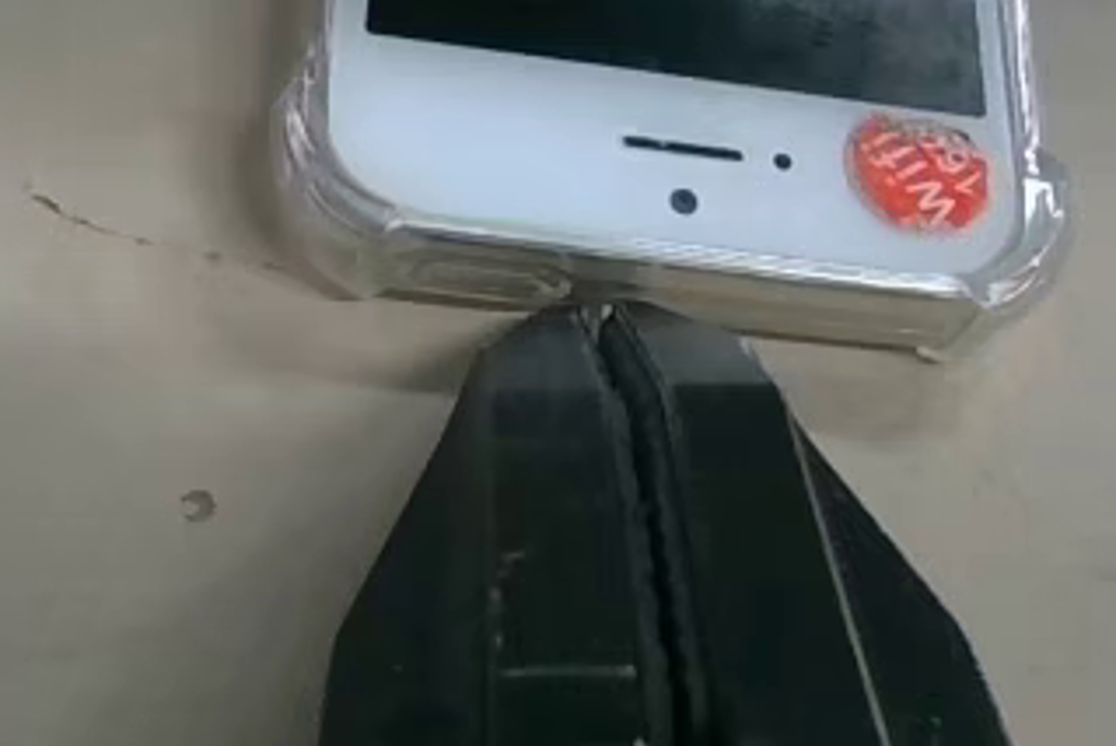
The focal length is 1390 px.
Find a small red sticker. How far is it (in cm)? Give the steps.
Pixel: (925, 173)
Endpoints: (843, 162), (987, 191)
Size in the image = sqrt((987 - 843)**2 + (191 - 162)**2) = 147 px
True size ~ 1.2 cm
Depth = focal length * true size / size in the image = 1390 * 1.2 / 147 = 11.3 cm
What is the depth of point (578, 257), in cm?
10.1
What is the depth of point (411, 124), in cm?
10.2
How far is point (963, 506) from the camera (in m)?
0.10
